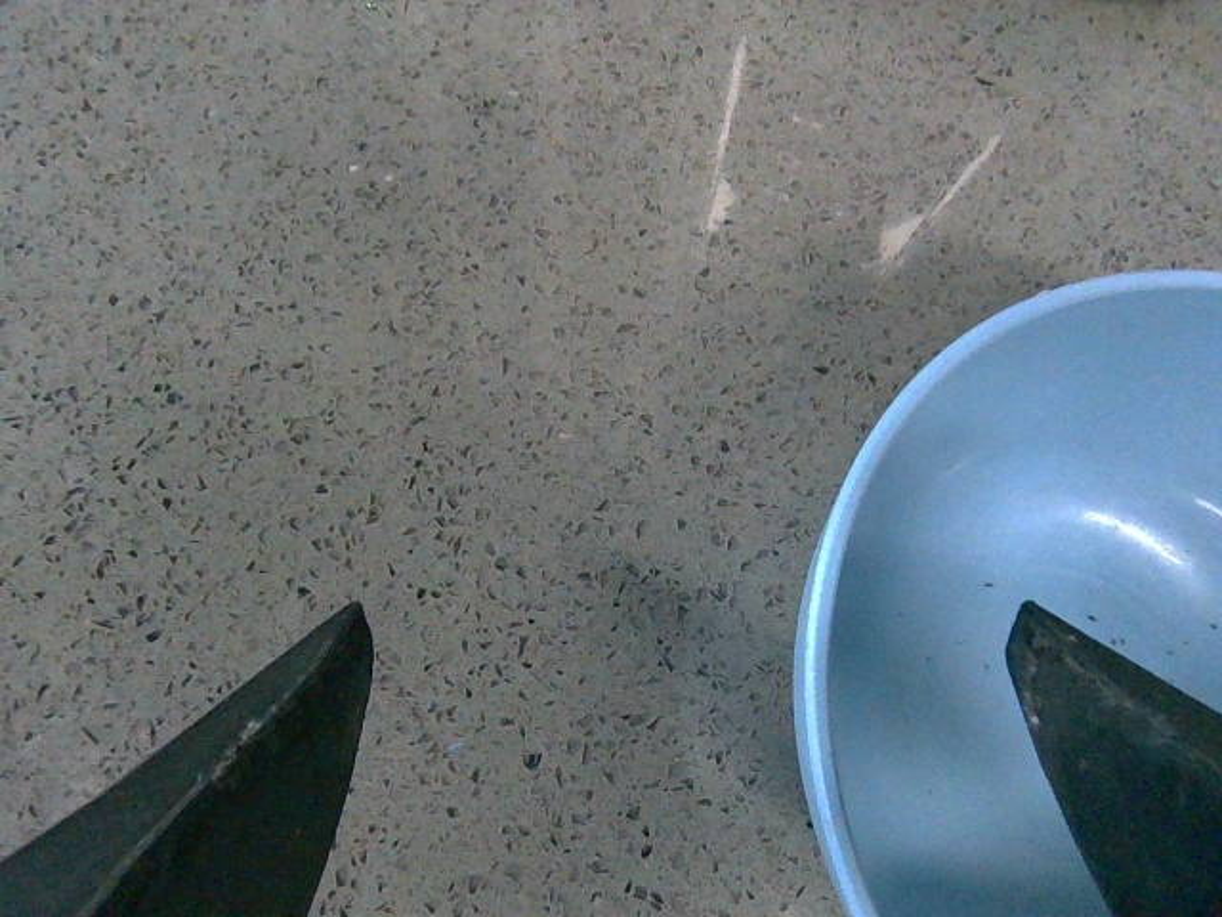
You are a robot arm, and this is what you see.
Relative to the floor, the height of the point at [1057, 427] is 2 cm.
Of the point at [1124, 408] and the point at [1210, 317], the point at [1124, 408] is lower.
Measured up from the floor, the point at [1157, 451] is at 2 cm.
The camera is 16 cm above the floor.
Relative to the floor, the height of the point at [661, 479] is 0 cm.
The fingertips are 5 cm off the floor.
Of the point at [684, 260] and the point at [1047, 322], the point at [684, 260] is lower.
